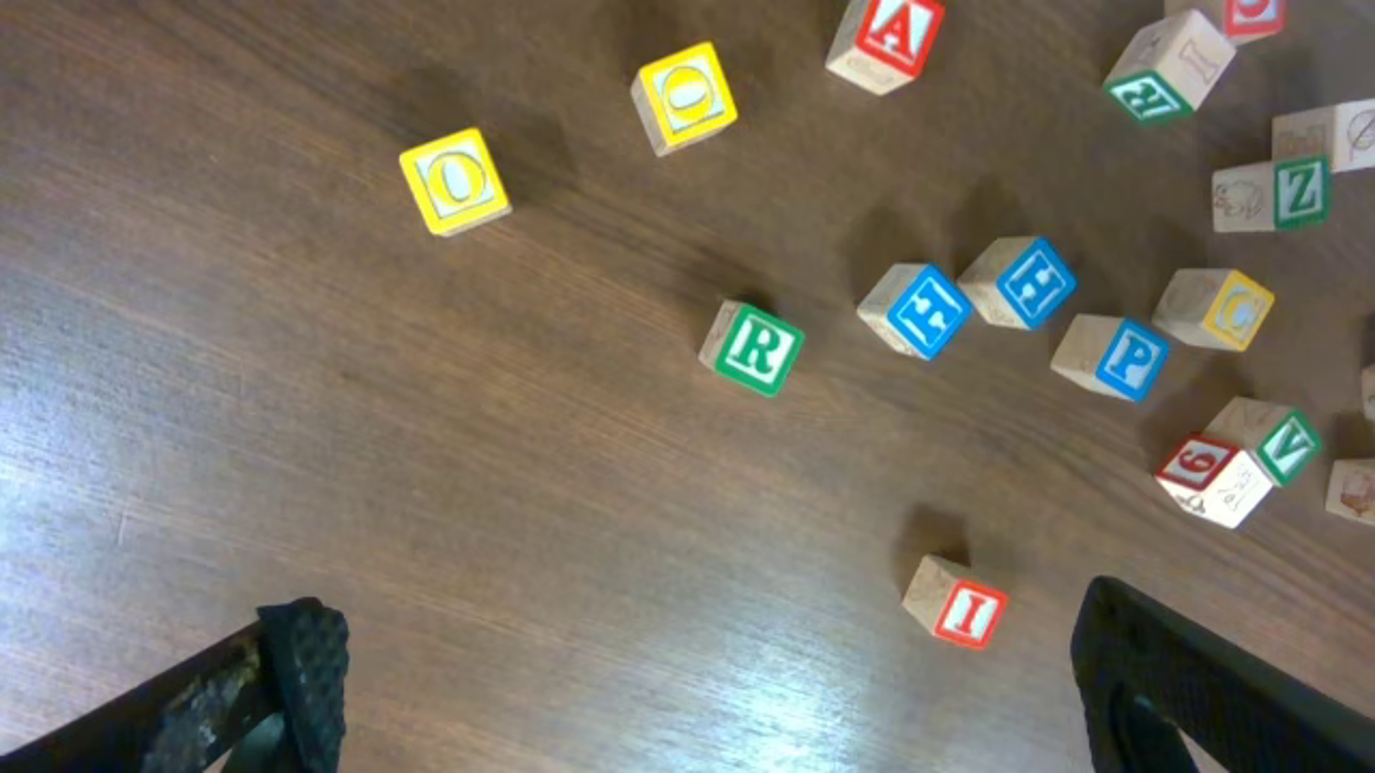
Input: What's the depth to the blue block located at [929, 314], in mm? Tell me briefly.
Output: Somewhere near 297 millimeters.
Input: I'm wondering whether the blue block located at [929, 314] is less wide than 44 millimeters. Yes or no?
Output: yes
